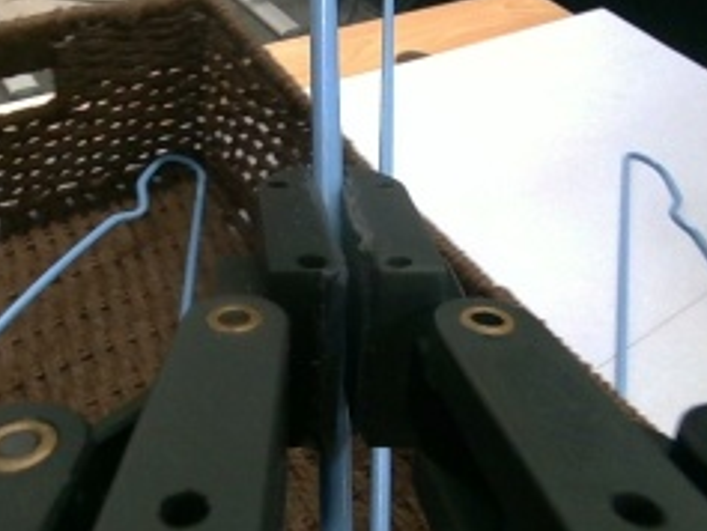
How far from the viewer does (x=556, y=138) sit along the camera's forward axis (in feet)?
1.77

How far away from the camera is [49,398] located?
0.950ft

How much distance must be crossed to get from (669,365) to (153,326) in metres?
0.30

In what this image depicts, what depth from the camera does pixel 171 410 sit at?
0.06 metres

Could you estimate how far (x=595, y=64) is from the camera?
64.3 centimetres

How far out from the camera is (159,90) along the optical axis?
0.37 m

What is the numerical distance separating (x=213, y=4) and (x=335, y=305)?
0.30 meters

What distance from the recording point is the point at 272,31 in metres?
1.84

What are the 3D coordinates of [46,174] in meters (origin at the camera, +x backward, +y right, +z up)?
(-0.359, -0.178, 0.053)

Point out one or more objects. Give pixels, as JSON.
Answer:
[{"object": "blue wire", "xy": [326, 147]}]

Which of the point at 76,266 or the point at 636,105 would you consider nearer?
the point at 76,266

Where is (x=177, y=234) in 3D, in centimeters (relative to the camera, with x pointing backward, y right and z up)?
(-37.7, -10.5, 1.9)

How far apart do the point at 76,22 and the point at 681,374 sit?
1.262 feet

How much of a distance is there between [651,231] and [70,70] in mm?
397

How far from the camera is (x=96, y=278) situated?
34.1 cm

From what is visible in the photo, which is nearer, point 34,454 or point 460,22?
point 34,454

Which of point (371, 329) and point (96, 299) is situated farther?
point (96, 299)

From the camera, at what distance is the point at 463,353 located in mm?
76
